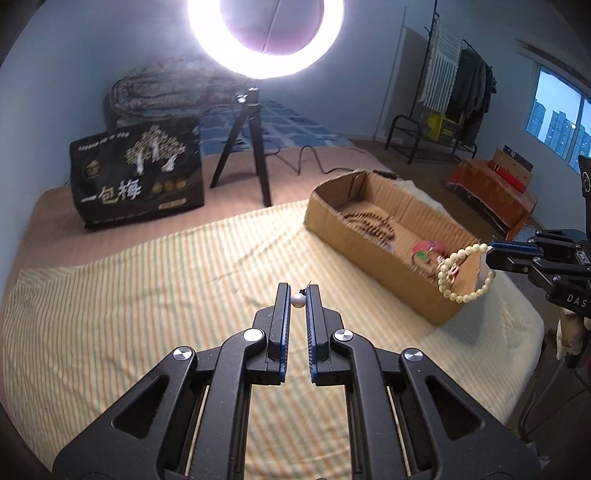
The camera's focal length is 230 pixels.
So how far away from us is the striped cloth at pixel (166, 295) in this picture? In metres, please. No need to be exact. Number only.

0.22

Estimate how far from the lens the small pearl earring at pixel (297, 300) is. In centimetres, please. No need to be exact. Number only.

12

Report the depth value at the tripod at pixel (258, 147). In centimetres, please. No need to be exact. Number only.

35

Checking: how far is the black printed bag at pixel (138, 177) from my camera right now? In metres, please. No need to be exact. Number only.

0.28

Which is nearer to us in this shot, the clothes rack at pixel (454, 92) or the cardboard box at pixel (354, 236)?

cardboard box

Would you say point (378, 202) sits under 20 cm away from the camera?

no

